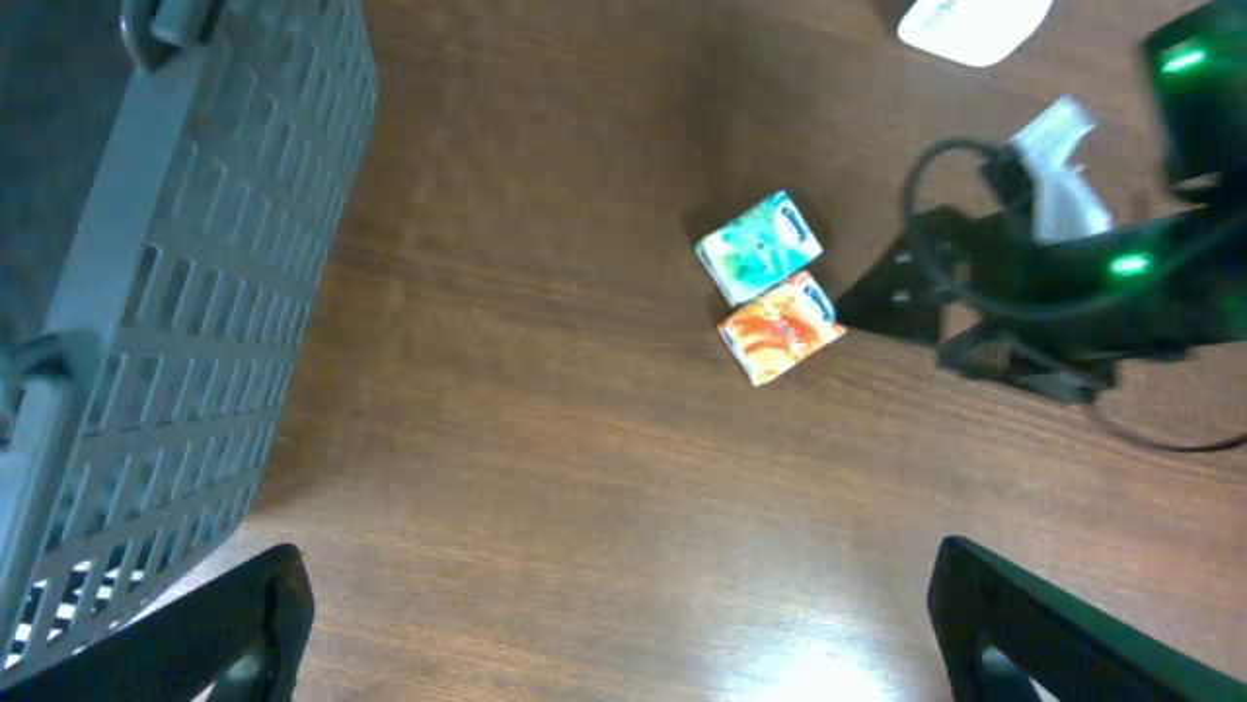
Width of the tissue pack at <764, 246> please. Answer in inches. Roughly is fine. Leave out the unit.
2
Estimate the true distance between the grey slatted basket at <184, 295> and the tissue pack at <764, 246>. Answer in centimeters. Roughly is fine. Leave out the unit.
35
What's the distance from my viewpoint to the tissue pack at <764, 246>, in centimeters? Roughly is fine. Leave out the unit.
45
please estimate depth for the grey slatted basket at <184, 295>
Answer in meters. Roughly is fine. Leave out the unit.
0.24
